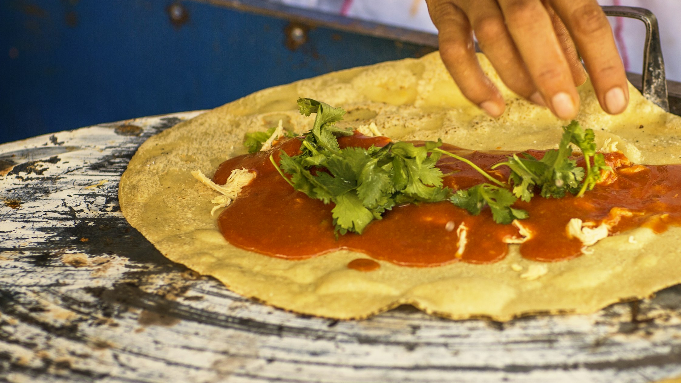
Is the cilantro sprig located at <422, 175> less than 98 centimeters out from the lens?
Yes.
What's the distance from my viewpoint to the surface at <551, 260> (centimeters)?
71.1 centimeters.
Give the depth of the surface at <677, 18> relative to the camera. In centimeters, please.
98.2 centimeters.
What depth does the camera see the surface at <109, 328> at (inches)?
26.1 inches.
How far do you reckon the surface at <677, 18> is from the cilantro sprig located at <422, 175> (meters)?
0.327 meters.
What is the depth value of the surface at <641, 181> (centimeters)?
77.5 centimeters.
